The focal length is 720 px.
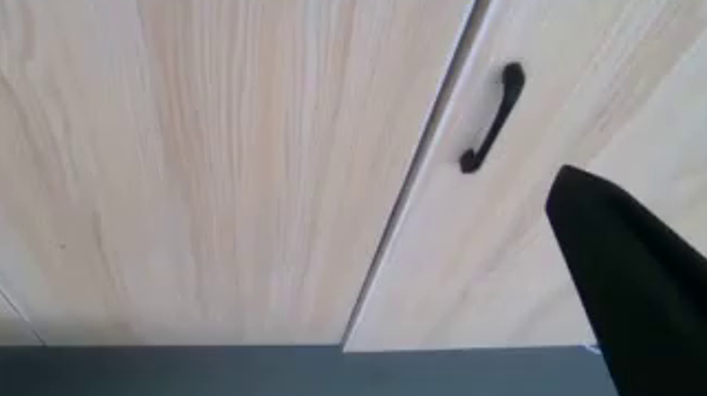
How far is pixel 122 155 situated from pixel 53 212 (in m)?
0.141

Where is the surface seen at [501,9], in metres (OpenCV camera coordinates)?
(0.095, -0.126, 0.508)

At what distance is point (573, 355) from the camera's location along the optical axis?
1.209 m

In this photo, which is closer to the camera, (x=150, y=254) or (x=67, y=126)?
(x=67, y=126)

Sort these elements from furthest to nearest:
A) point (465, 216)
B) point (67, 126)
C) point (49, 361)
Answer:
1. point (49, 361)
2. point (465, 216)
3. point (67, 126)

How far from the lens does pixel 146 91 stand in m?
0.539

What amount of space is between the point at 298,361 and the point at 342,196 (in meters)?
0.479

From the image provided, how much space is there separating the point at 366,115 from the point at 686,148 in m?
0.308

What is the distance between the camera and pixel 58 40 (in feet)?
1.552

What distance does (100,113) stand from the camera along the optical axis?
0.558 metres

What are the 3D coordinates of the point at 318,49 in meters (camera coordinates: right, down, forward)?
(-0.028, -0.107, 0.522)

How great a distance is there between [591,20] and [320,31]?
0.613 feet

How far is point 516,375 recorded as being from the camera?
1177 mm

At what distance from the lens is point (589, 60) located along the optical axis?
577 mm

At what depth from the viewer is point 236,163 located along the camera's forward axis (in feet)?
2.148

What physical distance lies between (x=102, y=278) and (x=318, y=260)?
0.891 feet

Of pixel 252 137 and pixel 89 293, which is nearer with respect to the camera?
pixel 252 137

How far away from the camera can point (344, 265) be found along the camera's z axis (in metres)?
0.878

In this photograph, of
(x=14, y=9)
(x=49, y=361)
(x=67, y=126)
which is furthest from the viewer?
(x=49, y=361)

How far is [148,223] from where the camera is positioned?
745mm

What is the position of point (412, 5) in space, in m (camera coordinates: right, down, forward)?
(0.036, -0.127, 0.492)

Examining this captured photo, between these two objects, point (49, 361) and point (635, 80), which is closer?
point (635, 80)

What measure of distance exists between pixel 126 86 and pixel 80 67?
0.041 metres
